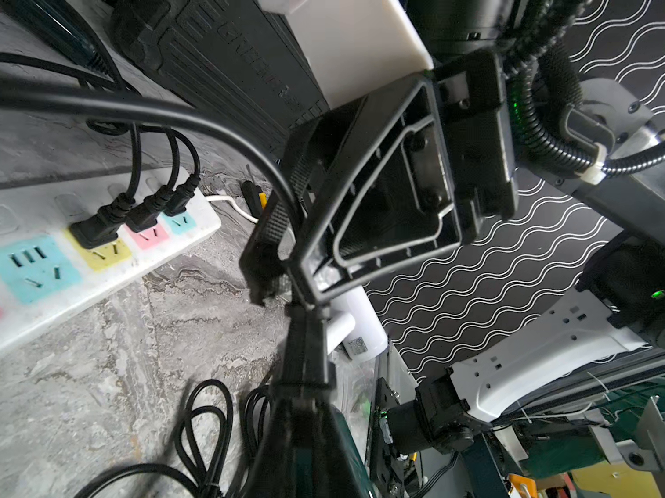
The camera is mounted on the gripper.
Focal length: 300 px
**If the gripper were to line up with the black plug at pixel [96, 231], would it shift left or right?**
Left.

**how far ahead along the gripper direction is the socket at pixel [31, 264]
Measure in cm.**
8 cm.

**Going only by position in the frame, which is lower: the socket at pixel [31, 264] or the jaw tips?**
The jaw tips.

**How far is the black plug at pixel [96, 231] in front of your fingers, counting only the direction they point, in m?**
0.12 m.

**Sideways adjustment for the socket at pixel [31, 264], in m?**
Left 0.15 m.

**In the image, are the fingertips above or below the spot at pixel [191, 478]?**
Above.

